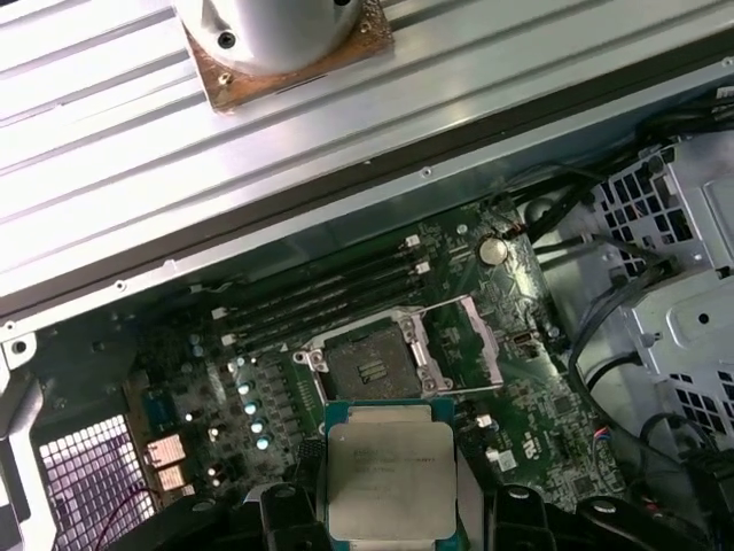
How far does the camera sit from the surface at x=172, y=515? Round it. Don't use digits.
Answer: Ten centimetres.
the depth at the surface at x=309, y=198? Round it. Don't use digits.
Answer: Nineteen centimetres.
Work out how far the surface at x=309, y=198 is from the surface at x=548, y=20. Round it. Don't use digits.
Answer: Thirty-one centimetres.
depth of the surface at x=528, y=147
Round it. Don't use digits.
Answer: Nineteen centimetres.
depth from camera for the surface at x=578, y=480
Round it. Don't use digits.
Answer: Thirty-three centimetres.
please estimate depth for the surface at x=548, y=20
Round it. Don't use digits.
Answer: Thirty-seven centimetres.
